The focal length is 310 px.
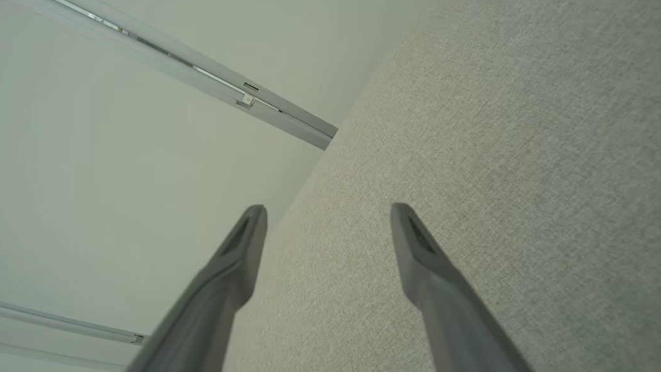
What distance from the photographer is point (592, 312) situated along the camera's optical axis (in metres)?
0.13

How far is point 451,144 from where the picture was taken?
0.23 m

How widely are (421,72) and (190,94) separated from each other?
55.6 cm

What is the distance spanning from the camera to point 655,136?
0.13m

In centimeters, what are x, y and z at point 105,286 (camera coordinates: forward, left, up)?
(90.7, 68.5, -30.6)

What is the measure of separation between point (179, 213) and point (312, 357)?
68.5cm

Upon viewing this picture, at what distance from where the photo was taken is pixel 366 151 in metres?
0.33

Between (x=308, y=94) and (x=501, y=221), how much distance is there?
0.62 meters

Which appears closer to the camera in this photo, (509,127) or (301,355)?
(509,127)

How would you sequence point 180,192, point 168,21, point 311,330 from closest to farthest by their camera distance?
1. point 311,330
2. point 168,21
3. point 180,192

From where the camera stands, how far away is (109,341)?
969 millimetres

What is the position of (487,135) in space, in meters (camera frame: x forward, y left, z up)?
(0.201, -0.100, 0.032)

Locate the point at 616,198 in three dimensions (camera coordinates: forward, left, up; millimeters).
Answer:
(133, -122, -5)

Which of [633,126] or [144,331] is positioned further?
[144,331]

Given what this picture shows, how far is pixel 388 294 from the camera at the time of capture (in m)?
0.22

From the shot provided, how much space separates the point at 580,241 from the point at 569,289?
22 mm

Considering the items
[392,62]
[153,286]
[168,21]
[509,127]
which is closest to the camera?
[509,127]

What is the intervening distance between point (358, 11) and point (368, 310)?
0.63m

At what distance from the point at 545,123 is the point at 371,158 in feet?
0.53

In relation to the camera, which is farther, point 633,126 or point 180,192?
point 180,192

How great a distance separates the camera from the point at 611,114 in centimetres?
14.5

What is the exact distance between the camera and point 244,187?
81.8 centimetres

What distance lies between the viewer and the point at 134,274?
90.6 centimetres
